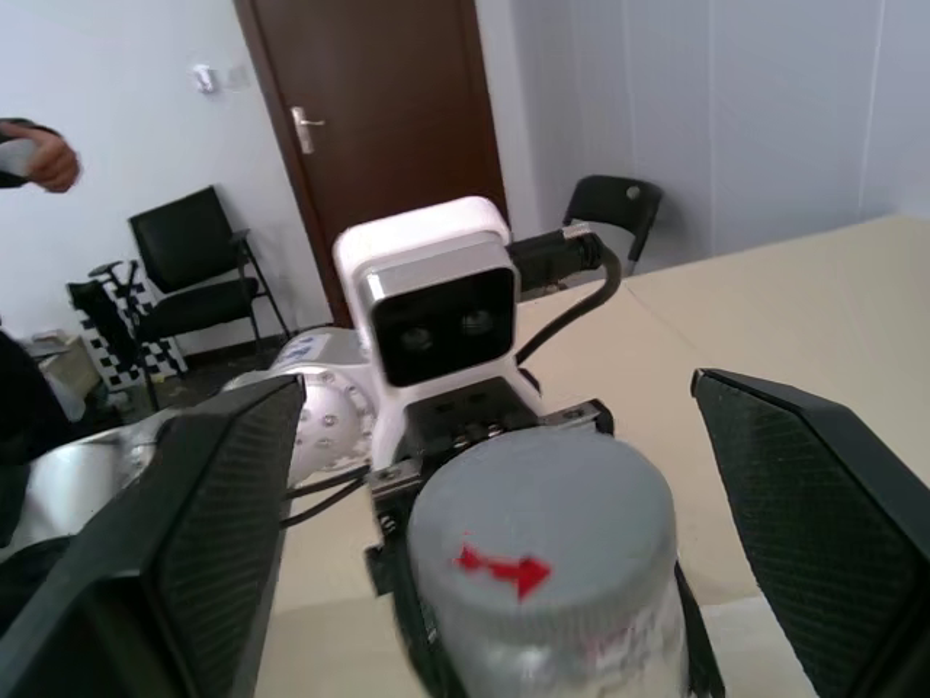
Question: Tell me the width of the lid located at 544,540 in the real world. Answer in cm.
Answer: 4.5 centimeters

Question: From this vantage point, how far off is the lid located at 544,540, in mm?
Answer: 93 millimeters

